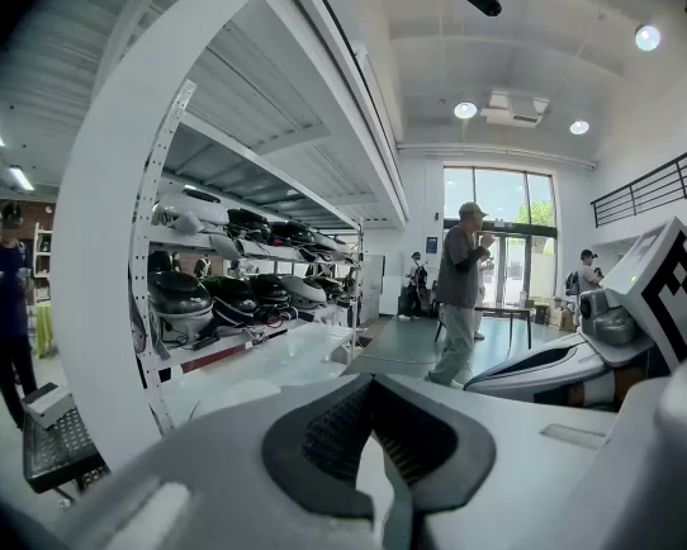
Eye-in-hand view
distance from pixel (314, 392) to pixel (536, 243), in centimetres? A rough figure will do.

599 cm

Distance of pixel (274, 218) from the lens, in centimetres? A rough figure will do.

167 cm

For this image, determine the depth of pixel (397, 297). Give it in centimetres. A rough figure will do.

451 cm

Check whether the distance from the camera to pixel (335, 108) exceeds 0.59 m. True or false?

true

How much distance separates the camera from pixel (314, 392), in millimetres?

79 mm

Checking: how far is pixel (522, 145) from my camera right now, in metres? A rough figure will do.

2.76 m

